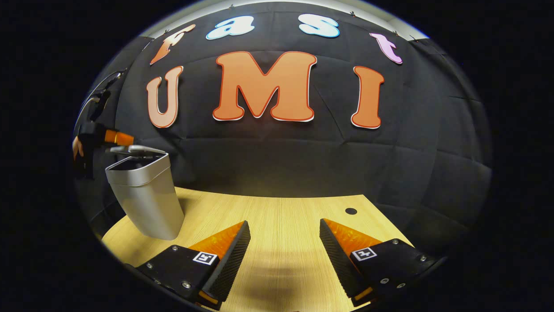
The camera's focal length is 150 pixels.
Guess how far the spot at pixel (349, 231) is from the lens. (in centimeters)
Roughly 9.8 cm.
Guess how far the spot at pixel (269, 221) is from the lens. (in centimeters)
Roughly 45.3 cm.
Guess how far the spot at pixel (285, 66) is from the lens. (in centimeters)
Roughly 40.8 cm.
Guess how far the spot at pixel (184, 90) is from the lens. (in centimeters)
Roughly 43.3 cm.
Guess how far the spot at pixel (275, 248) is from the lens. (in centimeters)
Roughly 32.7 cm.
